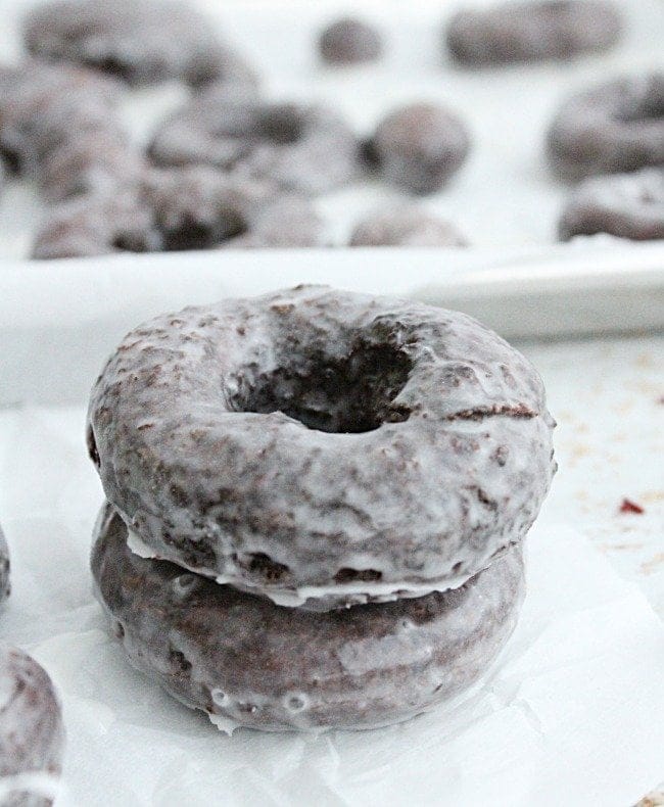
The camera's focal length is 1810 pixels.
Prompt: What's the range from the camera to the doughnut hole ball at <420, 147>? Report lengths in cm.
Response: 62.5 cm.

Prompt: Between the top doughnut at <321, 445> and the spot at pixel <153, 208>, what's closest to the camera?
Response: The top doughnut at <321, 445>.

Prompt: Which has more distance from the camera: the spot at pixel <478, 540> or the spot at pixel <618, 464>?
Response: The spot at pixel <618, 464>.

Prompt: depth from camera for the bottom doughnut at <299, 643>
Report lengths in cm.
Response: 33.2 cm.

